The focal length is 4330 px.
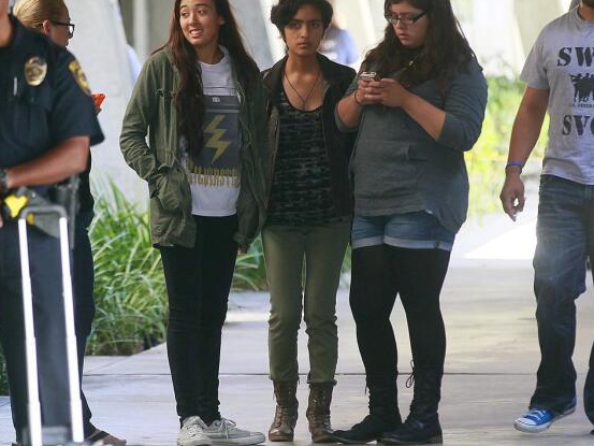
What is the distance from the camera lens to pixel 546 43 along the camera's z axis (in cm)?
1782

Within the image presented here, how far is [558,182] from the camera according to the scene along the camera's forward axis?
58.6 feet

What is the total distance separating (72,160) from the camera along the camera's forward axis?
523 inches

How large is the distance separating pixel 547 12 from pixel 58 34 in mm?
57713

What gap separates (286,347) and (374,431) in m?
0.50

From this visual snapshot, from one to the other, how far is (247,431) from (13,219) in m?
5.04

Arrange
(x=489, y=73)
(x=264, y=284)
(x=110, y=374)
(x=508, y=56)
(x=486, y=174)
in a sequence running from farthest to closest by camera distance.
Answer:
(x=508, y=56), (x=489, y=73), (x=486, y=174), (x=264, y=284), (x=110, y=374)

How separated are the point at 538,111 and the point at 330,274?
1.23 m

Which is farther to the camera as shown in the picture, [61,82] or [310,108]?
[310,108]

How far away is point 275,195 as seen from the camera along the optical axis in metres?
17.5

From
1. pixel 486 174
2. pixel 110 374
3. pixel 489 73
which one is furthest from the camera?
pixel 489 73

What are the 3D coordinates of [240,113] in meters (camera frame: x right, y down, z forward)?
(-0.23, -0.44, 17.41)

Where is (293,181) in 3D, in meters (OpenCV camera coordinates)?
(-0.01, -0.17, 17.53)

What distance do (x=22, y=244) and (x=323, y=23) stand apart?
4.86 meters

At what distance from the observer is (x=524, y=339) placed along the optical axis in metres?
24.9

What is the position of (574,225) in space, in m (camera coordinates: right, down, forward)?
(1.14, 0.01, 17.85)

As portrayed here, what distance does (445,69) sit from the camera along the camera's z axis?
56.7 ft

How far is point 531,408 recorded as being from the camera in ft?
60.4

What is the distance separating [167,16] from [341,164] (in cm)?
2212

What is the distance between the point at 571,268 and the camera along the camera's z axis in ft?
58.7

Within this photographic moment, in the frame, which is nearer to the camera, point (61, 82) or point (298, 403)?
point (61, 82)

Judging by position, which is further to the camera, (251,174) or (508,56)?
(508,56)

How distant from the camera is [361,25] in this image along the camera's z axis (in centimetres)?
5132
